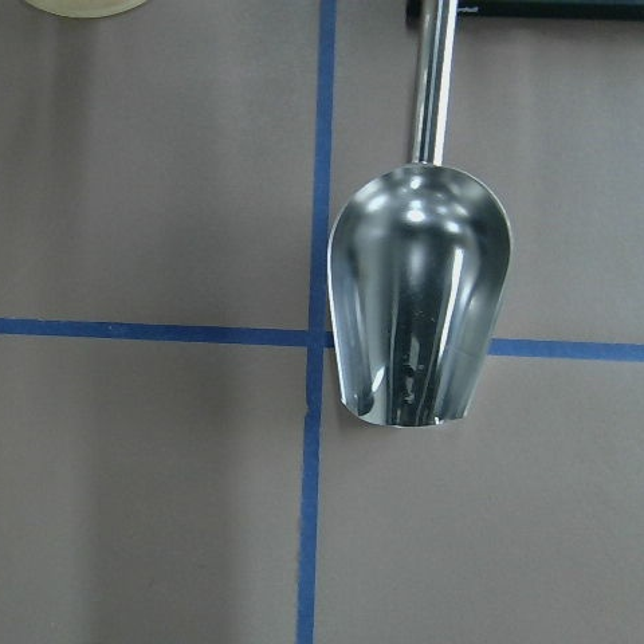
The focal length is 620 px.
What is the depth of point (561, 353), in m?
0.364
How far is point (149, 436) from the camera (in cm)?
37.9
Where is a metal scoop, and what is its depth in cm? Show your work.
Position in the image: (420, 244)
Endpoints: (342, 213), (503, 213)
Size in the image = 503 - 342 = 161 px
Real size ≈ 8.4 cm
Distance from the camera = focal length * real size / size in the image = 620 * 8.4 / 161 = 32.3 cm
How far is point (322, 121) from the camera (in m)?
0.384
